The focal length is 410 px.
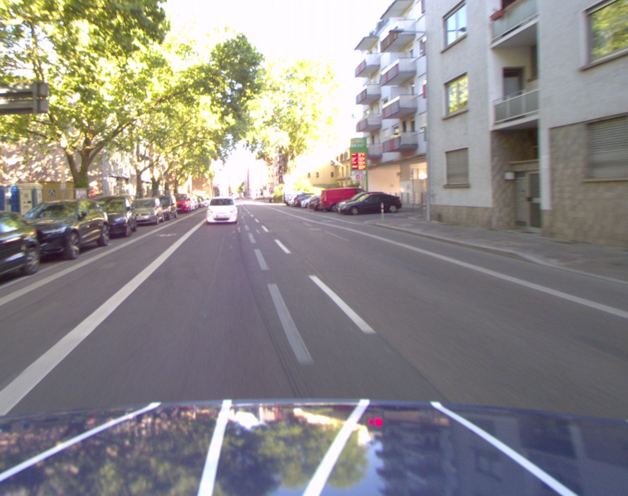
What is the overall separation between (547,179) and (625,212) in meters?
2.37

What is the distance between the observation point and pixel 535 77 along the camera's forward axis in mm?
15104

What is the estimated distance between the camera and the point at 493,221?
619 inches

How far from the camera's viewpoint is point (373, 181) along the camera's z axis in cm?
4554

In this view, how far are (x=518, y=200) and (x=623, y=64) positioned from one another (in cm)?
567

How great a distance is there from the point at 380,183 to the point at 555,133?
33285 mm

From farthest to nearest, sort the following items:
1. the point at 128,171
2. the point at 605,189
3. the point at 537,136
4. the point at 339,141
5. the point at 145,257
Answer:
the point at 339,141, the point at 128,171, the point at 537,136, the point at 605,189, the point at 145,257

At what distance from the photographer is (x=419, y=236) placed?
15940 millimetres

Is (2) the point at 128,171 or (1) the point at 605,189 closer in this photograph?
(1) the point at 605,189

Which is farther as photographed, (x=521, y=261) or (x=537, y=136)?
(x=537, y=136)

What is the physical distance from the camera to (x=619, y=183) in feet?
36.8

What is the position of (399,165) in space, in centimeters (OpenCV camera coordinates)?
(704, -753, 3783)

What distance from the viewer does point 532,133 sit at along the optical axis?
1524 cm

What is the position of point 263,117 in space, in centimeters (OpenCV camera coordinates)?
(-937, -2307, 6960)

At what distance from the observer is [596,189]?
1176 centimetres

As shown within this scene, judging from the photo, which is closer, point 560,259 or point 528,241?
point 560,259

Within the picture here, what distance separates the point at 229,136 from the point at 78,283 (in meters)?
36.6

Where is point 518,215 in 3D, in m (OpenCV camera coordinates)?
(6.70, -1.27, 15.75)

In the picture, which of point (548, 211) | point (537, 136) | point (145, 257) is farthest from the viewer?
point (537, 136)

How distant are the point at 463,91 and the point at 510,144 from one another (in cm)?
315

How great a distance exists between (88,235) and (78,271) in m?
2.61

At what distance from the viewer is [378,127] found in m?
39.5

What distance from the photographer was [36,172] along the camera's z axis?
3688cm
